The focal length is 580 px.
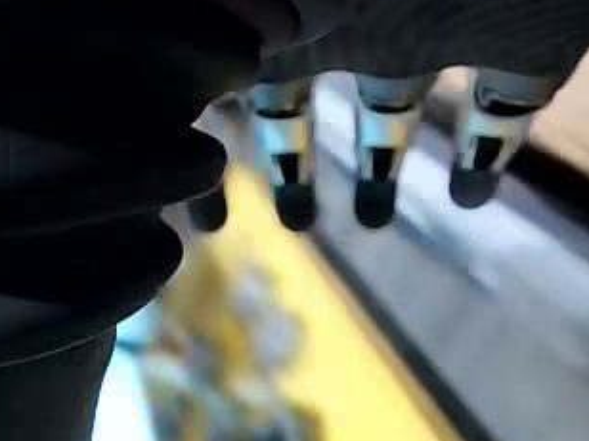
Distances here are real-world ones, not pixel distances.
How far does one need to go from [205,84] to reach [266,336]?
0.673 meters

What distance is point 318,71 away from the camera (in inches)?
3.97

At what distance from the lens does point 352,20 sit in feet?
0.271

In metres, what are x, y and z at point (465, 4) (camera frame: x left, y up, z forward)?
(-0.022, 0.027, 0.078)

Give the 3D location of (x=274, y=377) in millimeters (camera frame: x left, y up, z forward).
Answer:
(24, -189, 674)

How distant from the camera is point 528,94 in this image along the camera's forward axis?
10.2 cm

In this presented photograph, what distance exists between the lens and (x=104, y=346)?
0.209 feet

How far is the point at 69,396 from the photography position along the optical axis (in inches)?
2.35

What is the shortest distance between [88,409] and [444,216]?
12.1 cm

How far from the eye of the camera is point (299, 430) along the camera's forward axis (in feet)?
1.995

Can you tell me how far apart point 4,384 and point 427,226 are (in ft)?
0.430

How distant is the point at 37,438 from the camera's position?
0.190 feet

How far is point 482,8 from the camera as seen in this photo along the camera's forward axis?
7.8 cm

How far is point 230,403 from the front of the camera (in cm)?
71.3

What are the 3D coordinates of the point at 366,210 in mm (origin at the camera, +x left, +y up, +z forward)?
(-18, 2, 144)

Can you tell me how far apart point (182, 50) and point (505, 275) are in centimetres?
13.3
